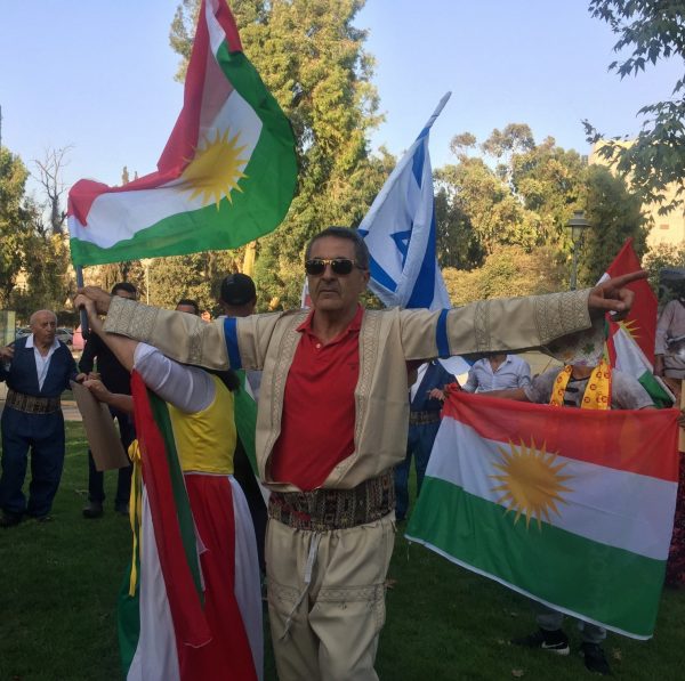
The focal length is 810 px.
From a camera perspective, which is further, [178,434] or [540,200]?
[540,200]

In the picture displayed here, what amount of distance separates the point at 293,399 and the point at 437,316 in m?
0.61

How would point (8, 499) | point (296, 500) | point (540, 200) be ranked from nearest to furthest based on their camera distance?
point (296, 500) → point (8, 499) → point (540, 200)

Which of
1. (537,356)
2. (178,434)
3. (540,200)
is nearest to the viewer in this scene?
(178,434)

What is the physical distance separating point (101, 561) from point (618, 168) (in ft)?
28.1

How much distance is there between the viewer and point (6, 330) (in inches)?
909

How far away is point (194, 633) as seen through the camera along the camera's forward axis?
3100mm

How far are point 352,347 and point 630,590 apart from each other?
256cm

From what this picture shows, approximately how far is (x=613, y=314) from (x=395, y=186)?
12.3ft

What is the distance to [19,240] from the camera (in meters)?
31.2

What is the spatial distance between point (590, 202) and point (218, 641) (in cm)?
3094

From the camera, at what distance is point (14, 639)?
4.97 m

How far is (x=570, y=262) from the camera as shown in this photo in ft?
104

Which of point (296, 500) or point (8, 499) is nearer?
point (296, 500)

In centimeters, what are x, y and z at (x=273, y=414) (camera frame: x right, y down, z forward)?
(-26, 27, 298)

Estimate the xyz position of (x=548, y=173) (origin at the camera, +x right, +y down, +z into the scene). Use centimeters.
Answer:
(956, -774, 3747)

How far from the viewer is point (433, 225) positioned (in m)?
6.32

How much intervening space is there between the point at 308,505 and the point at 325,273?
85cm

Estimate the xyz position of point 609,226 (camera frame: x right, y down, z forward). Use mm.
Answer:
(10101, -4326, 30594)

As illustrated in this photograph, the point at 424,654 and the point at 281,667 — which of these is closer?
the point at 281,667

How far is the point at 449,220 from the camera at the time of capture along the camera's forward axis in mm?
41625

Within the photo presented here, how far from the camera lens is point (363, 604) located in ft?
9.41

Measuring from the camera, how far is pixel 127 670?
3.79 metres
